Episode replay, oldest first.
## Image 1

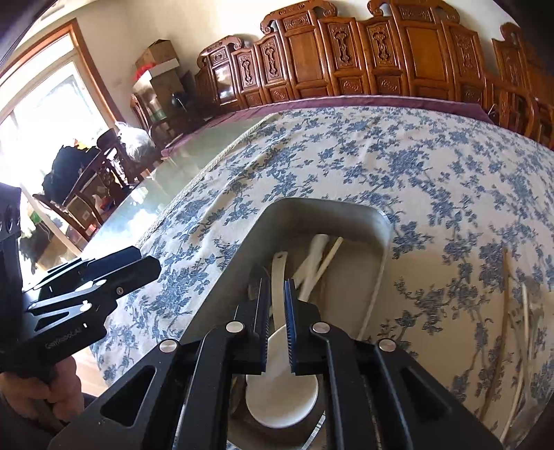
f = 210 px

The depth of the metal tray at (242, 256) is 19.3 centimetres.
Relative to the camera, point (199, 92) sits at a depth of 152.5 centimetres.
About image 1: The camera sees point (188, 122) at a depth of 150.2 centimetres.
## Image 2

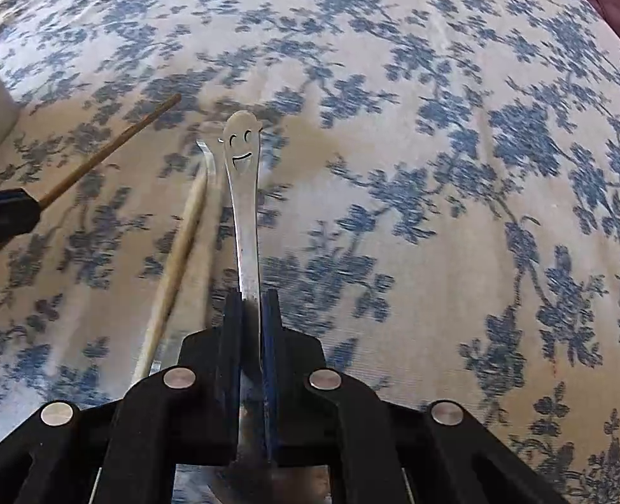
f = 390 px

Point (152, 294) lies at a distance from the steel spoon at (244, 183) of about 6.5 centimetres.
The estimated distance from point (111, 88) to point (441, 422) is 29.0 centimetres.
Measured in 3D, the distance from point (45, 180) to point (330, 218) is 17.6 centimetres.
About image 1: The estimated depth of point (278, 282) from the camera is 19.0 centimetres.
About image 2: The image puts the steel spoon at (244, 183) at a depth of 14.5 centimetres.
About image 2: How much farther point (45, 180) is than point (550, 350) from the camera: 5.6 centimetres.
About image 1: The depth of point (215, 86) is 140.9 centimetres.
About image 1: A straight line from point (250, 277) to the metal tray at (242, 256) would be 2.5 centimetres long.
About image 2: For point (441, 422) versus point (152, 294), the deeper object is point (152, 294).
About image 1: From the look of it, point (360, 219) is 18.6 centimetres from the camera.
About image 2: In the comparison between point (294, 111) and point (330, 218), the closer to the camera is point (330, 218).
